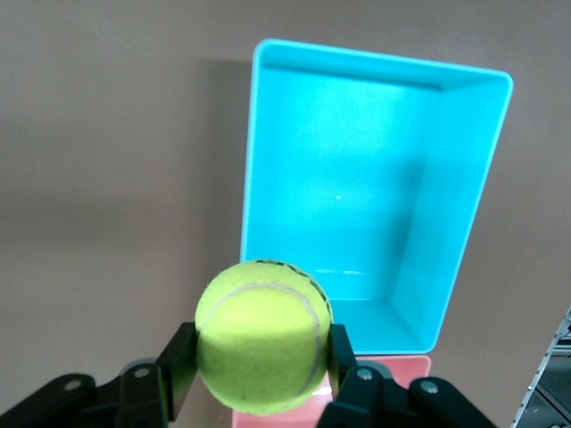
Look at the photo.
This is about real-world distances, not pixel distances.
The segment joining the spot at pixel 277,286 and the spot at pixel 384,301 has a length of 15 inches.
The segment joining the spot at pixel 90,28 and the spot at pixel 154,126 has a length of 4 inches.
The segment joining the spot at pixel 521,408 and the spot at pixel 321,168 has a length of 24 inches.
